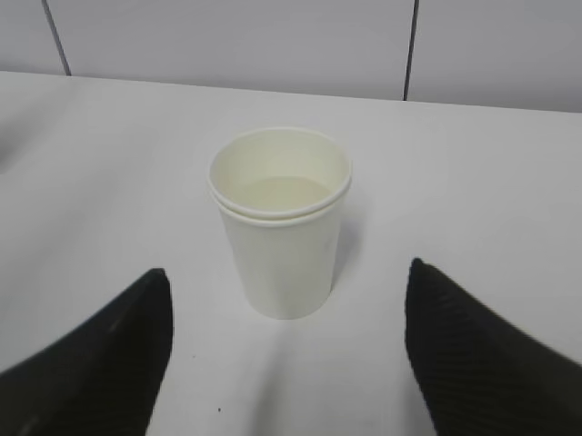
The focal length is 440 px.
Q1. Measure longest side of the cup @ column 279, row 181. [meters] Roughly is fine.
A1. Roughly 0.10 meters.

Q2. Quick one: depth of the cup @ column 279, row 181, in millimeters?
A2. Roughly 255 millimeters.

